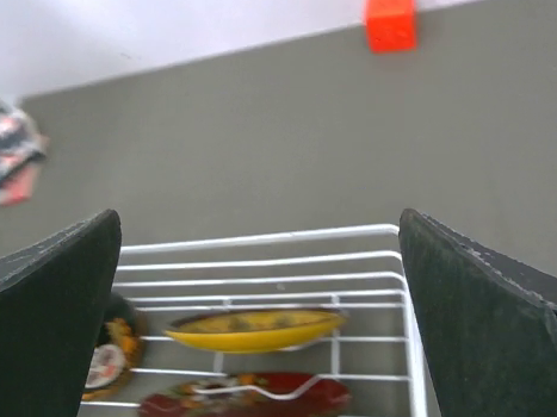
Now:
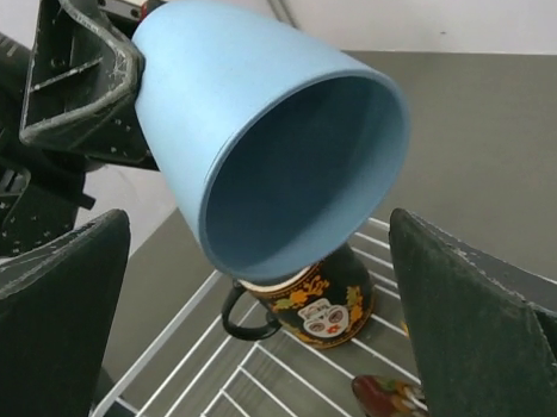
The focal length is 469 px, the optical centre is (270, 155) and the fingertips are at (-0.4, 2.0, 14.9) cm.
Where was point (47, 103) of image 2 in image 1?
out of view
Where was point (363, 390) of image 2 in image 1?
[150, 412]
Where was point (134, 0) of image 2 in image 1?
out of view
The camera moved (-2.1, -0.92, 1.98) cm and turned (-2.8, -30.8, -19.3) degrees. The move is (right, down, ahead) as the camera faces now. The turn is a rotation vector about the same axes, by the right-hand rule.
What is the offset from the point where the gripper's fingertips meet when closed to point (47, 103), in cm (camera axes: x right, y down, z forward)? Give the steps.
Same point in image 1: out of view, so can't triangulate
Depth by eye: about 21.1 cm
Right of the camera = (x - centre x) * depth / focal length = (47 - 270) * 21.1 / 469 = -10.0 cm
Down from the camera = (y - centre y) * depth / focal length = (103 - 155) * 21.1 / 469 = -2.3 cm
From the fingertips = (right, down, depth) - fingertips = (-10.0, -2.3, 21.1) - (-0.4, 2.0, 14.9) = (-9.6, -4.3, 6.2) cm
Would the fingertips close on that exact spot? no
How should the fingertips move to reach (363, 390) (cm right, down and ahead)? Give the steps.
Same point in image 1: (150, 412)
Lens distortion: small, but the shift is too small to rely on once the turn is undone
Depth by eye: about 32.5 cm
Right of the camera: about 6.5 cm
Down from the camera: about 16.5 cm
From the fingertips = (right, down, depth) - fingertips = (6.5, 16.5, 32.5) - (-0.4, 2.0, 14.9) = (6.9, 14.5, 17.6) cm
Would the fingertips close on that exact spot? no
